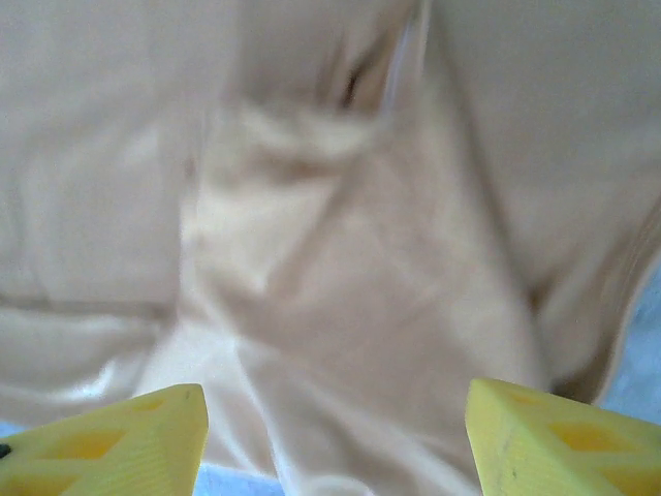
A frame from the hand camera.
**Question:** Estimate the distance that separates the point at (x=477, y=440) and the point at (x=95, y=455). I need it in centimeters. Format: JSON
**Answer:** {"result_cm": 7.6}

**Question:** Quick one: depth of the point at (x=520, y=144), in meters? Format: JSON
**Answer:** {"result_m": 0.142}

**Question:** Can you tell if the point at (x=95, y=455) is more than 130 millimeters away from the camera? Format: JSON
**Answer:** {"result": false}

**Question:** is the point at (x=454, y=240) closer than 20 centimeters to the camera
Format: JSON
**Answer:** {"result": true}

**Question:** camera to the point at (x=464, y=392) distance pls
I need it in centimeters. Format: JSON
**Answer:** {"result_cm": 17.8}

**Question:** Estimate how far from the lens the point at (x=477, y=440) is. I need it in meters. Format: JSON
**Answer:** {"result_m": 0.088}

